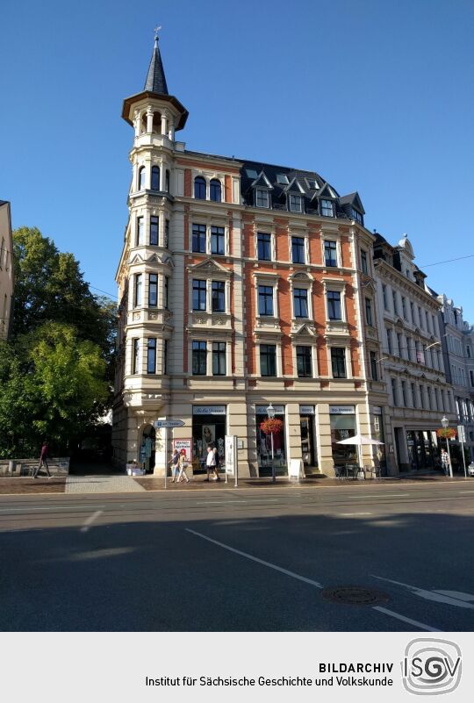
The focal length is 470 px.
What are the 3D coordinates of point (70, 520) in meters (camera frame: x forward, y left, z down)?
(10.86, 3.83, 3.88)

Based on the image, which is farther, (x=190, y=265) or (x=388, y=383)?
(x=388, y=383)

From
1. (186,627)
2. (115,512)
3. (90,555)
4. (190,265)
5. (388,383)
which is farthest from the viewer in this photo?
(388,383)

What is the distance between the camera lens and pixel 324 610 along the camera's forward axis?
4773 mm

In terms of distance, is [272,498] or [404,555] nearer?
[404,555]

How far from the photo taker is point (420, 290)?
4578 cm

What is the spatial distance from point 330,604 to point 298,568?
5.60 ft

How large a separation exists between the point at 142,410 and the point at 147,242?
9.81m

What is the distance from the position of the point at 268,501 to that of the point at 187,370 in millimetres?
12907

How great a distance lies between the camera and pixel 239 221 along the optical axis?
30.9 metres

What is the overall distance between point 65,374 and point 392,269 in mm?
27772

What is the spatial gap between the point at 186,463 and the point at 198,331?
779 centimetres

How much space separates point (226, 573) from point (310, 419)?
24.3 meters

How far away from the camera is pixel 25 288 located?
1407 inches

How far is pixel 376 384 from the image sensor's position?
33.0m

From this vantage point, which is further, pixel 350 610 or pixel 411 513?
pixel 411 513

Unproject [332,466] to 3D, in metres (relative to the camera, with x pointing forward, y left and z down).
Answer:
(29.23, -5.91, 7.13)

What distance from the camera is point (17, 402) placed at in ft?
81.0

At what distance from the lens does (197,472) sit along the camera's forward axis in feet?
87.8

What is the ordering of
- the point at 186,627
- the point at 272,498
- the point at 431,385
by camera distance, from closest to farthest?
1. the point at 186,627
2. the point at 272,498
3. the point at 431,385

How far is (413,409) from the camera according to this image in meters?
39.5

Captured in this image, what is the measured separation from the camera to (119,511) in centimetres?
1276

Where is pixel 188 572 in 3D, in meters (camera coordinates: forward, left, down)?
(6.31, 0.65, 2.96)
